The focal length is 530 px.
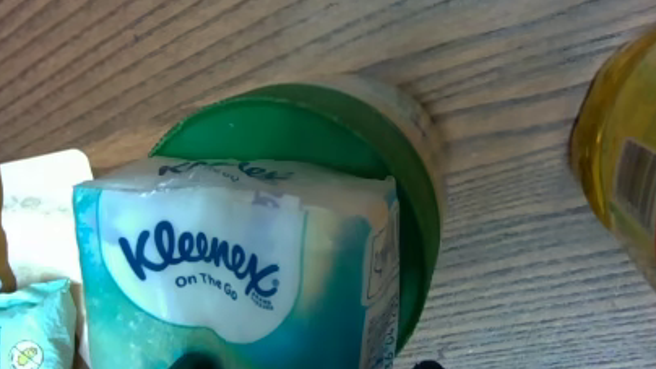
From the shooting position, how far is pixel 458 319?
0.622 ft

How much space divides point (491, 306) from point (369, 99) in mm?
99

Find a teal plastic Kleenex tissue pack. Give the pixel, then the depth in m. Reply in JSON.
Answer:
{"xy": [242, 269], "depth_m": 0.081}

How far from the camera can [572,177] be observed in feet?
0.555

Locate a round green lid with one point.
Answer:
(403, 181)

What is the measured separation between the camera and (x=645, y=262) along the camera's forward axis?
106 millimetres

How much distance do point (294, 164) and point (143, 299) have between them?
3.5 centimetres

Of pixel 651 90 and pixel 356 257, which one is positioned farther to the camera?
pixel 651 90

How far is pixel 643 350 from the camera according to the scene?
0.176m

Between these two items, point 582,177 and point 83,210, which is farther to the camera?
point 582,177

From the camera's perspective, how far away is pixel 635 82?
12.8cm

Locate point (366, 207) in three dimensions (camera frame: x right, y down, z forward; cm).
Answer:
(0.6, 0.3, 7.9)

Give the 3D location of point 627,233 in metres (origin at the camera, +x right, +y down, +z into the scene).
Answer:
(0.067, 0.011, 0.117)

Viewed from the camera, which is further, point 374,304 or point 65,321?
point 65,321

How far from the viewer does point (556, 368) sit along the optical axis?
0.606 feet

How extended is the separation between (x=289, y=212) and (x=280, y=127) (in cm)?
2.9

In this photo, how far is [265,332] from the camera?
0.268ft

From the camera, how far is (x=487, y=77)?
0.552 ft

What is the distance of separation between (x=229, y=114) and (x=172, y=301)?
0.038 meters
